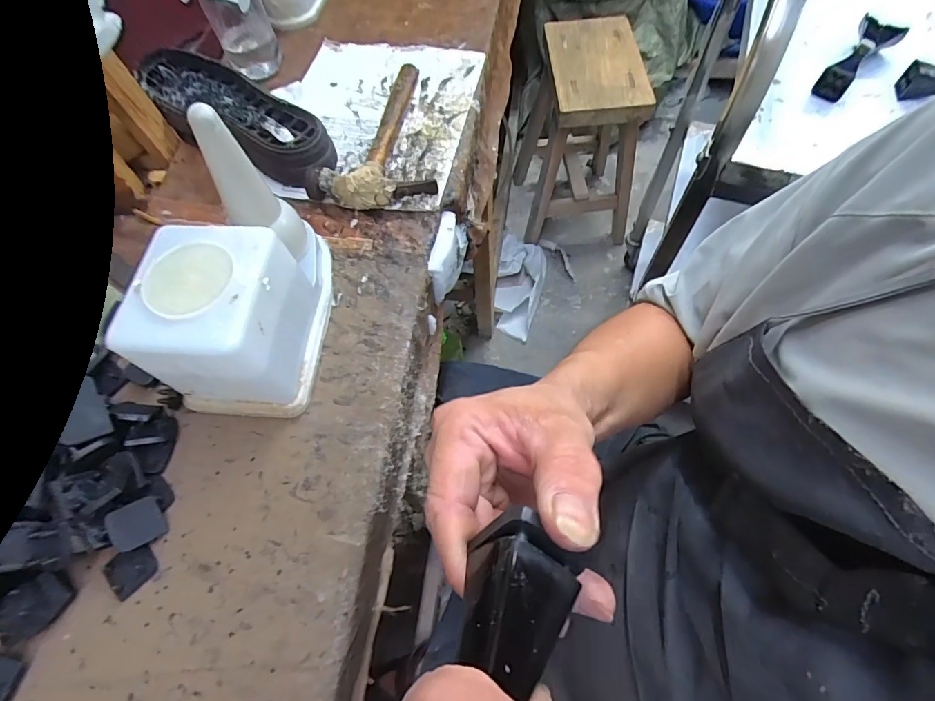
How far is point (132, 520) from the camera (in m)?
0.349
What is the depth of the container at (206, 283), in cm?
37.6
